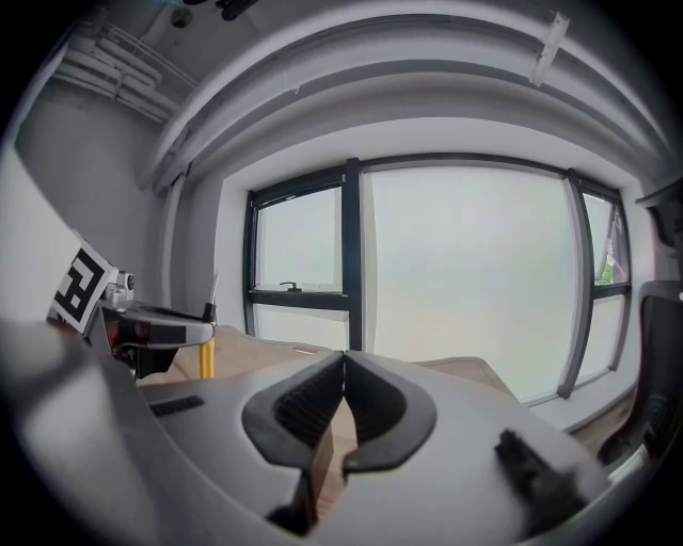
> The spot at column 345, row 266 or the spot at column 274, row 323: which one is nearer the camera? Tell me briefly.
The spot at column 345, row 266.
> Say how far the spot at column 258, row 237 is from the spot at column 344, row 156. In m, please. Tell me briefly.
0.915m or so.
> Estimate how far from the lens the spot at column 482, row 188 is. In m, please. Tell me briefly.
Roughly 0.740m from the viewpoint.
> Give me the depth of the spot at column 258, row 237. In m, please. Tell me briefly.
Looks like 1.248m.
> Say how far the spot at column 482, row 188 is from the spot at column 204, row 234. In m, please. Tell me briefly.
Looks like 1.977m.
